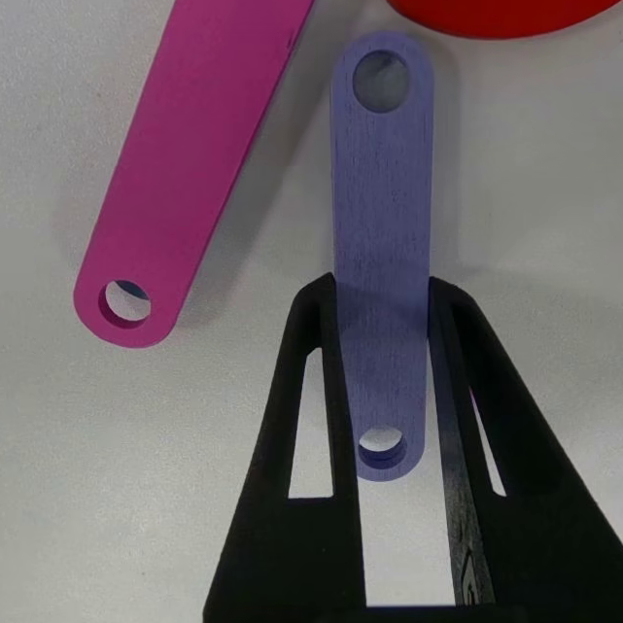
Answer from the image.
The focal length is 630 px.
If paper is unrolled rightward across the image from beyond both, which of the purple strip at (x=380, y=224) or the pink strip at (x=190, y=163) vanishes under it second?
Answer:
the purple strip
Suppose the purple strip at (x=380, y=224) is dragged straight away from the pink strip at (x=190, y=163). Which way does it move in the camera's view, right or left?
Answer:
right
